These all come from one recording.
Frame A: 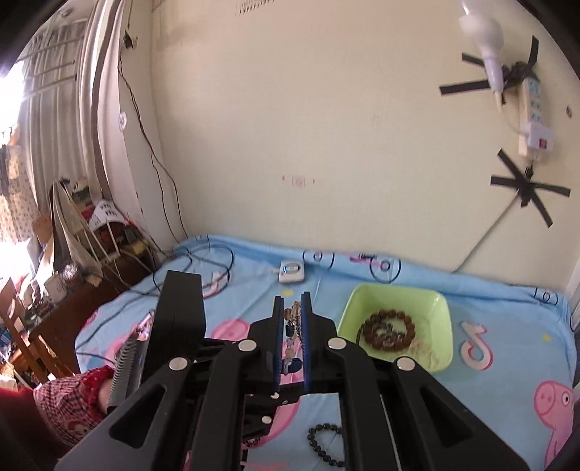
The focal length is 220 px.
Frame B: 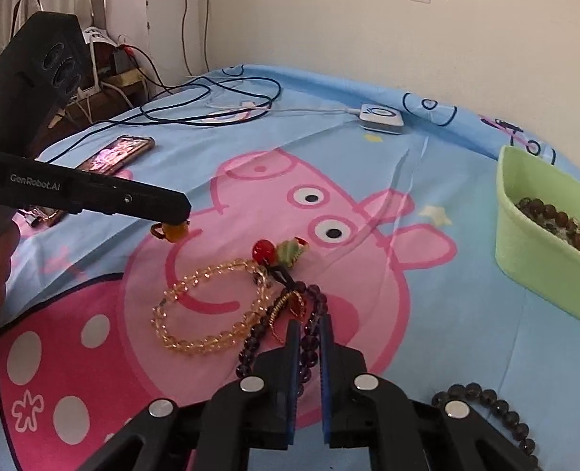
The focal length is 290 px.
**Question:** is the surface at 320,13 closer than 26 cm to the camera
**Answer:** No

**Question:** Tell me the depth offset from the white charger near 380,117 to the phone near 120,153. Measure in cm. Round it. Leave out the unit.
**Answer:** -6

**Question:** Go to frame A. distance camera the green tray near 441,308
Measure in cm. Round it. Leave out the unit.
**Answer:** 30

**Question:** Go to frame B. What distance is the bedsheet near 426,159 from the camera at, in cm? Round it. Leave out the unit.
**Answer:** 29

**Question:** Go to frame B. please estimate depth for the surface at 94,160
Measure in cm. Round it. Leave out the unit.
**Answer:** 30

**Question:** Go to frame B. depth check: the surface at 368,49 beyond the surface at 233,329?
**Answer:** Yes

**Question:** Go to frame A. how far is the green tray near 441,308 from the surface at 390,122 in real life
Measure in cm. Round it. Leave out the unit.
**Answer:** 34

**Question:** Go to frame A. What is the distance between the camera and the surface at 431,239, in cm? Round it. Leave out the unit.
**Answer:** 39

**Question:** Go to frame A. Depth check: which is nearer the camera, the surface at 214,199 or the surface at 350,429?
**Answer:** surface at 350,429

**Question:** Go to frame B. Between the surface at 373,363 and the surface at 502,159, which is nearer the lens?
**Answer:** surface at 373,363

